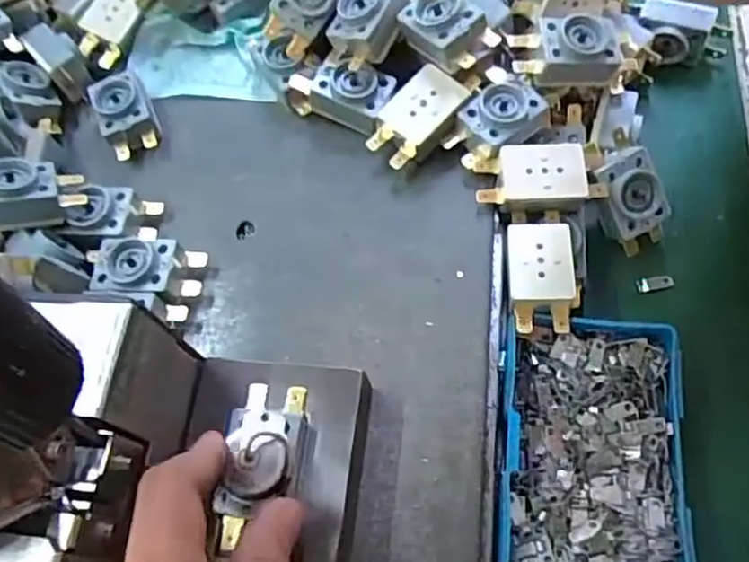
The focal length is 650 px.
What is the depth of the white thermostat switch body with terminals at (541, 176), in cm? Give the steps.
Edge pixels: (475, 192), (608, 189)
True size ≈ 6.1 cm
Apparent size = √((608 - 475)² + (192 - 189)²) = 133 px
Depth = focal length × true size / apparent size = 650 × 6.1 / 133 = 29.8 cm
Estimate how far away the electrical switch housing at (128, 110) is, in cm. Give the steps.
Edge pixels: (112, 74), (147, 149)
True size ≈ 4.4 cm
Apparent size = √((147 - 112)² + (149 - 74)²) = 83 px
Depth = focal length × true size / apparent size = 650 × 4.4 / 83 = 34.5 cm
